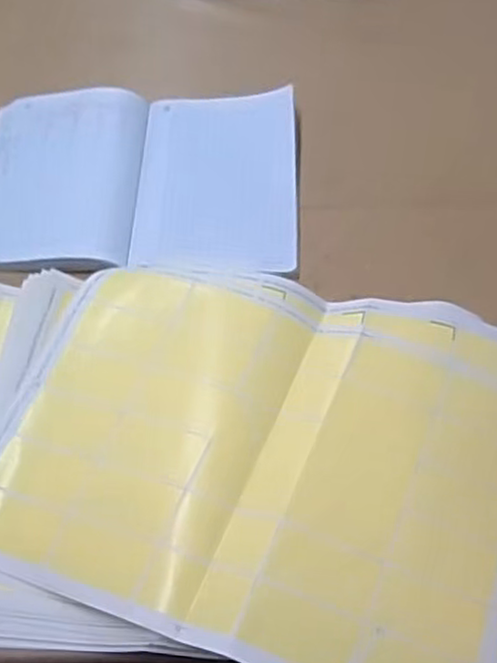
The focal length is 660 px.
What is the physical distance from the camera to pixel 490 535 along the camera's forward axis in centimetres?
48.5

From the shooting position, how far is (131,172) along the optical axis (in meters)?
0.756

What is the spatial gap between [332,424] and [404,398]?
0.067 metres

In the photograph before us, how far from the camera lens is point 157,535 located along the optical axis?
1.628ft

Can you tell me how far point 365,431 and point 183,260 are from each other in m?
0.263

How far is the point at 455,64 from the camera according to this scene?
956 mm

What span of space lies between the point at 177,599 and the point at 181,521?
65 millimetres

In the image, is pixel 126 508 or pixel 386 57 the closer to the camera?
pixel 126 508

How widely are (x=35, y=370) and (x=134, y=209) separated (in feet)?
0.711

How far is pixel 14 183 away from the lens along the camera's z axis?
0.741 m

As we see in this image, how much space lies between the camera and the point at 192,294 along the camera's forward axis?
62.0cm

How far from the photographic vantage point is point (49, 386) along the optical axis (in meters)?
0.571

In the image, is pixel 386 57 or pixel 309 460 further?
pixel 386 57

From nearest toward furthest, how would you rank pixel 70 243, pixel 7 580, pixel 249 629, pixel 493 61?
pixel 249 629
pixel 7 580
pixel 70 243
pixel 493 61

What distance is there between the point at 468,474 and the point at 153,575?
261 mm

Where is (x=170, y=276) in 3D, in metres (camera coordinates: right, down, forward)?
(-0.071, -0.042, 0.635)

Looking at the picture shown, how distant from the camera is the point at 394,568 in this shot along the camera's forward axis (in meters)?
0.463

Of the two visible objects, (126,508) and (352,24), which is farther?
(352,24)

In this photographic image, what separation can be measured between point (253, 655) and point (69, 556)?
0.166m

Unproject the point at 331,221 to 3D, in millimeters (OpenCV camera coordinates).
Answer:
(88, -105, 743)

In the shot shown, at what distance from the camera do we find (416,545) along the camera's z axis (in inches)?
18.74

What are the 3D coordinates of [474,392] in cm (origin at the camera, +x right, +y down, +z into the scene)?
(19.3, 5.7, 56.3)

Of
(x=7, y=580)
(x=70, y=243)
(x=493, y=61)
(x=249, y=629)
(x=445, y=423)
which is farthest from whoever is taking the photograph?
(x=493, y=61)
